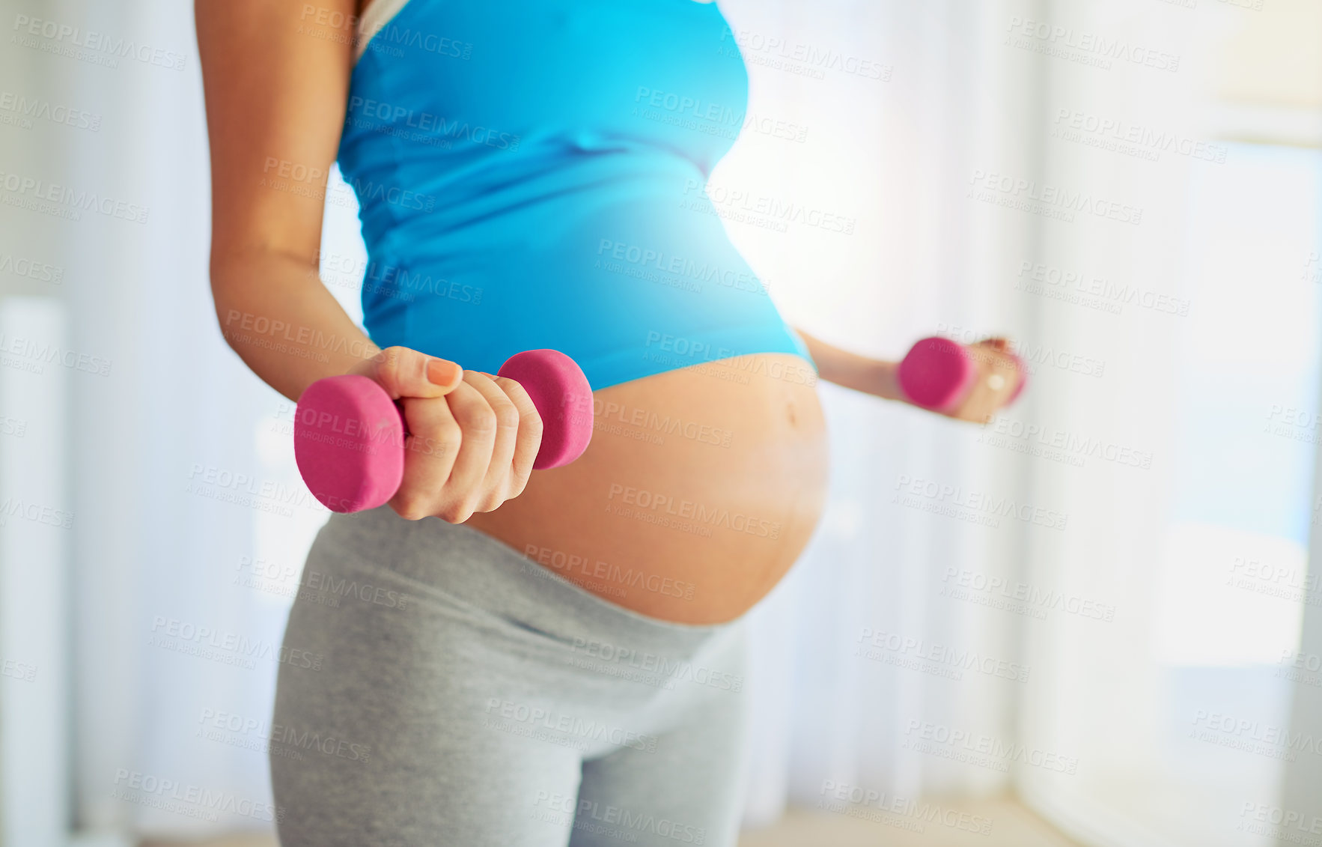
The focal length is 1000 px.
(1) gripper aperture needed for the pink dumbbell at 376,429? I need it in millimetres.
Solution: 61 mm
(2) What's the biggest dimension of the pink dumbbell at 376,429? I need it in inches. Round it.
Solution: 6 in
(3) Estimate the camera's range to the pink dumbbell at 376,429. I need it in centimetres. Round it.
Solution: 53 cm
